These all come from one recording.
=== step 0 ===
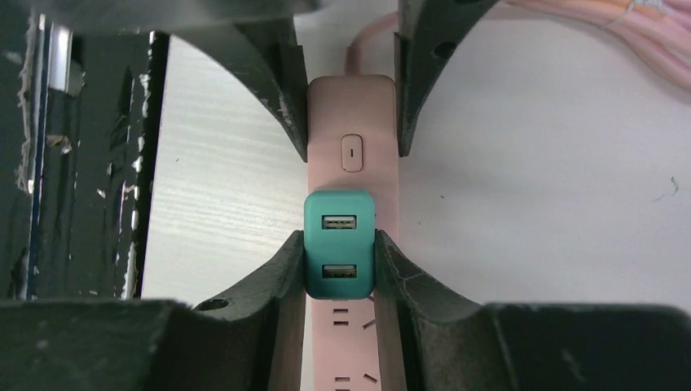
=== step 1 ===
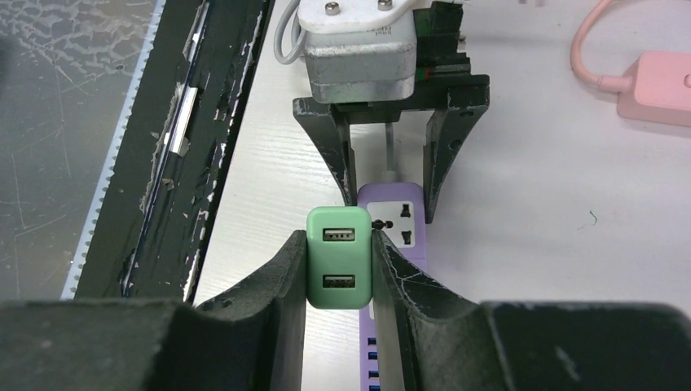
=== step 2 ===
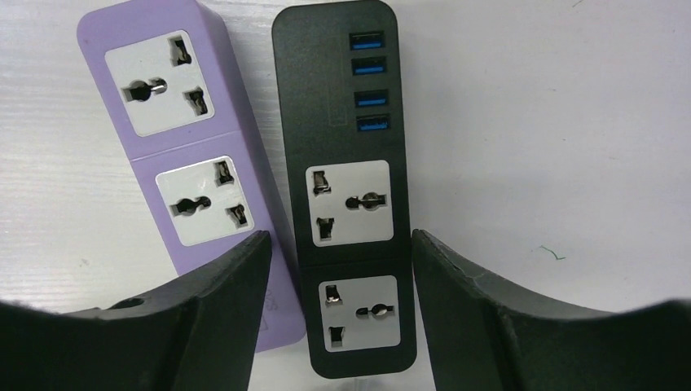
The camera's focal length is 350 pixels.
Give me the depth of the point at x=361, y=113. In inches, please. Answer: 5.5 in
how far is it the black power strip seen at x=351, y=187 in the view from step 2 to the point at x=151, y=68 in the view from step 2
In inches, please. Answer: 3.5 in
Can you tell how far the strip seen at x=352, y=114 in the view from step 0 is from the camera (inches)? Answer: 6.7 in
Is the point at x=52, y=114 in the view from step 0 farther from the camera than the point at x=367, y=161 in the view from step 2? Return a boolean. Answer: true
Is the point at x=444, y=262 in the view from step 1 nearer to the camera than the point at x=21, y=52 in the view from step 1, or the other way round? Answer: the point at x=444, y=262 in the view from step 1
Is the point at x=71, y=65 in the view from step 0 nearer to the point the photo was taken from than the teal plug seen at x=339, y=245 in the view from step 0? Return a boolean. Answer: false
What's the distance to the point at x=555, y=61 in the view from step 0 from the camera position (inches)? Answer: 7.9 in
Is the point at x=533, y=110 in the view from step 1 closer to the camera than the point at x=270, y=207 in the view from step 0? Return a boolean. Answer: false
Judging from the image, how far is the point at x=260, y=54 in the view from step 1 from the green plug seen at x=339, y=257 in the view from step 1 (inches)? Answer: 11.2 in
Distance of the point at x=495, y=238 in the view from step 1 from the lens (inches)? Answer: 10.8 in
